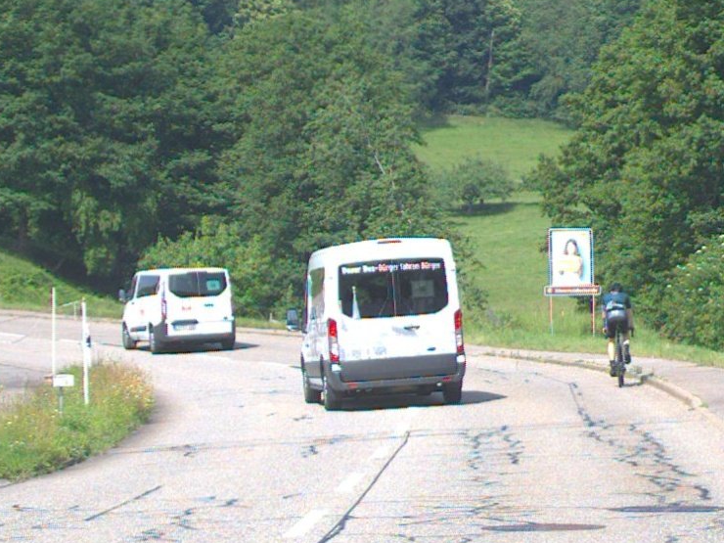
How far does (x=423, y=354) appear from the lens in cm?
4750

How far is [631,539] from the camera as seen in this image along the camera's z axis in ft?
66.8

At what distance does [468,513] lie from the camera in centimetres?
2301

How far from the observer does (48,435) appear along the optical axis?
35.2m

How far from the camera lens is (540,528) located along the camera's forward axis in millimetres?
21288

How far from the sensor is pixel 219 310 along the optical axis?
78.7 m

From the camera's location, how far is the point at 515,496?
2455 cm

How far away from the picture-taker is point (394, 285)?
4748 cm

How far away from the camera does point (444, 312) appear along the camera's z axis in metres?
47.6
